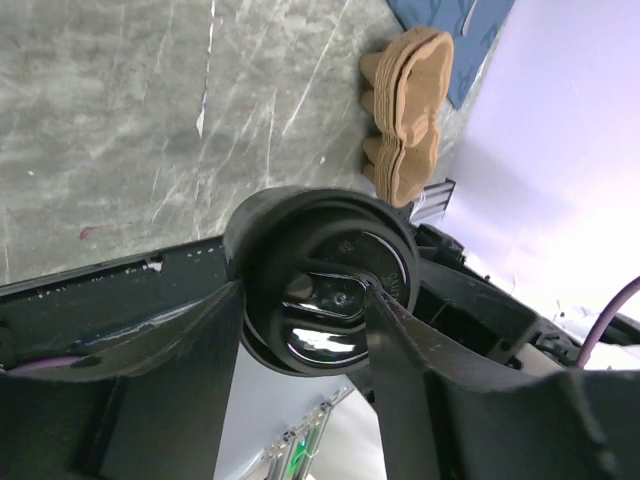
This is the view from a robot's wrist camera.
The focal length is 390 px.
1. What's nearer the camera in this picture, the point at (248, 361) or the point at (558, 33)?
the point at (248, 361)
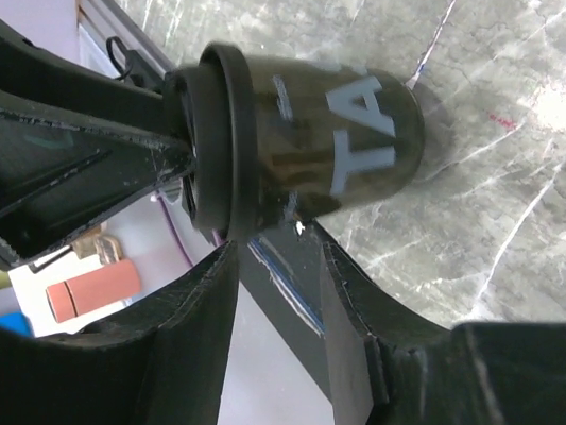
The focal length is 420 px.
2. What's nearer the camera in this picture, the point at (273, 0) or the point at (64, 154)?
the point at (64, 154)
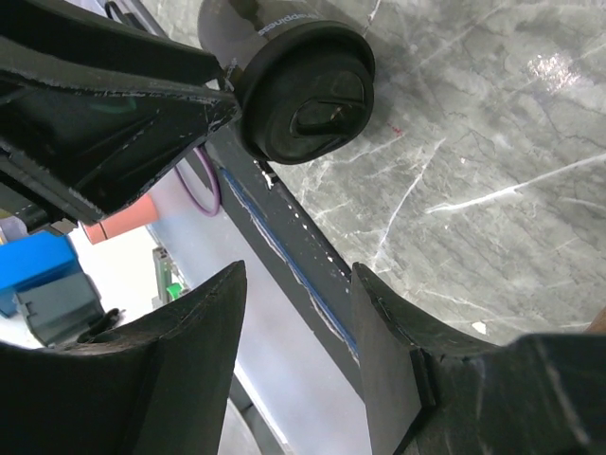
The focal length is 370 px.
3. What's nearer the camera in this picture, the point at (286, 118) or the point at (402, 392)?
the point at (402, 392)
